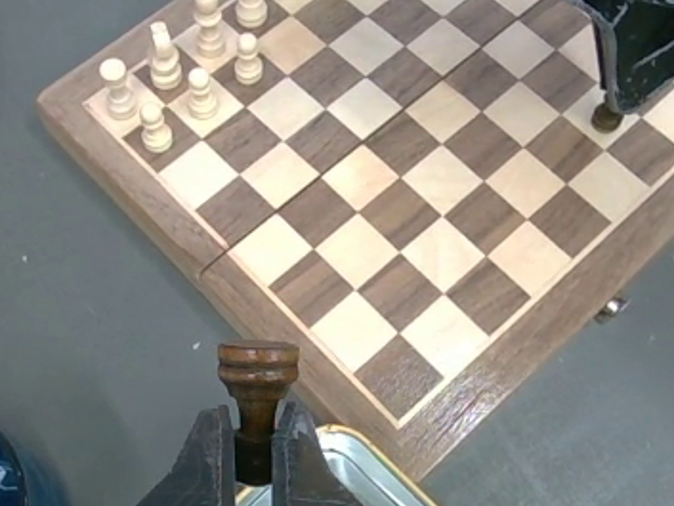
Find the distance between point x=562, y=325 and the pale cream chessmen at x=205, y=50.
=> 9.3 inches.
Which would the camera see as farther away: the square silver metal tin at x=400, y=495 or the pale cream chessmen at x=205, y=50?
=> The pale cream chessmen.
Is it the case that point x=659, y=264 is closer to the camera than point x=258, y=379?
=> No.
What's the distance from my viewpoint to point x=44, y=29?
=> 17.9 inches.
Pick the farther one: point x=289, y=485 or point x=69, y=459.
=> Point x=69, y=459.
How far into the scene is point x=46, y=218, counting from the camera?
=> 15.7 inches.
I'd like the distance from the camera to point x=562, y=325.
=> 14.5 inches.
